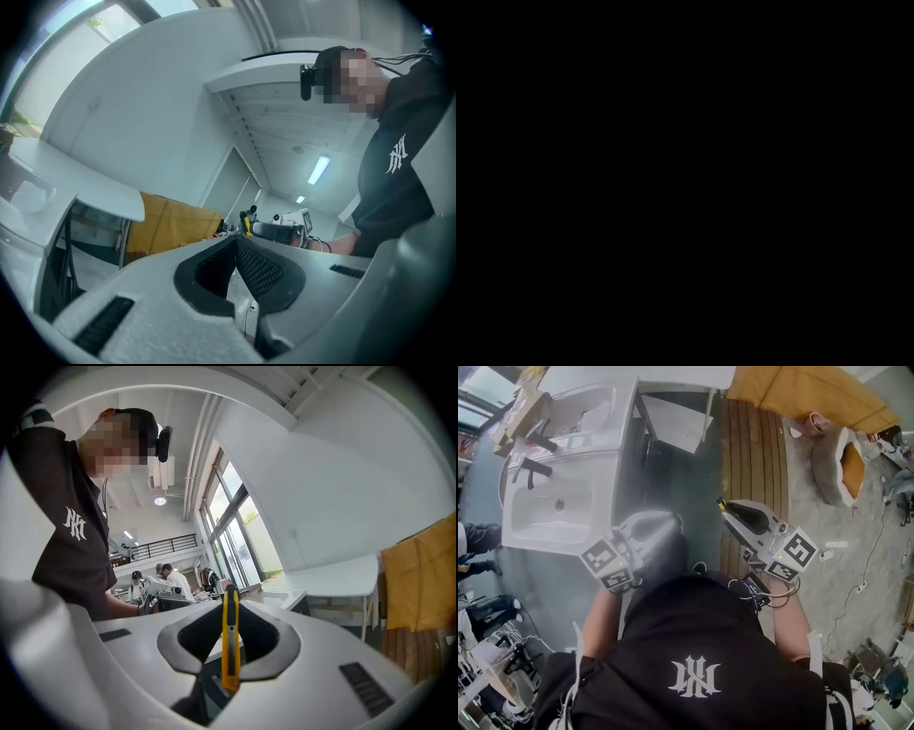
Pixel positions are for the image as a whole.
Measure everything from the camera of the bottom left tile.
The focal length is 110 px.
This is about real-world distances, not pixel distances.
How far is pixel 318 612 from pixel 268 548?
5.657 feet

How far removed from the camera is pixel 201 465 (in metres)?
3.253

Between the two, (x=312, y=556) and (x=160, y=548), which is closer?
(x=312, y=556)

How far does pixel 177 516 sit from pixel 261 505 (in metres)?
5.580

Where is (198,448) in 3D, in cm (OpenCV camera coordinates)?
(-95.5, -309.5, 260.3)

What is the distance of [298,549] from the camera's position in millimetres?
1315

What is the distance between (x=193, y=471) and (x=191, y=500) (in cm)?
160.2

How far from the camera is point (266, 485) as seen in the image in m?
1.516

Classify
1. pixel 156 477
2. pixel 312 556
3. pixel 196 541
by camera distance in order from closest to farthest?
1. pixel 312 556
2. pixel 156 477
3. pixel 196 541

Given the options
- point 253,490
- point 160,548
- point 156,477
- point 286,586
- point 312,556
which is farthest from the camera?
point 160,548

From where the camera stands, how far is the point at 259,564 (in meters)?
2.531

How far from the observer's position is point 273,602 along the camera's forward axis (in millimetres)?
662

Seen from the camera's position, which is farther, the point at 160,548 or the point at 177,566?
the point at 177,566

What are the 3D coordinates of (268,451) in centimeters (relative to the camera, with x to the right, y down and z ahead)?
(60.8, -145.6, 125.6)

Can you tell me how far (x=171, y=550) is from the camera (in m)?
5.261

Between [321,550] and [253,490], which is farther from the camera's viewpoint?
[253,490]

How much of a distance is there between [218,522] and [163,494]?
156.90 inches

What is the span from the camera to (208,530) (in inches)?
198.13

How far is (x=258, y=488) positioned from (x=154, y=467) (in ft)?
12.597

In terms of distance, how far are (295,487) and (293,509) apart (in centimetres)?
29.7

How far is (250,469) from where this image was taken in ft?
5.479

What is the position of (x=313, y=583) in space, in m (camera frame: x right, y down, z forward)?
(0.697, 0.302, 0.724)

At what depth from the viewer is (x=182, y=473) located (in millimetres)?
3865
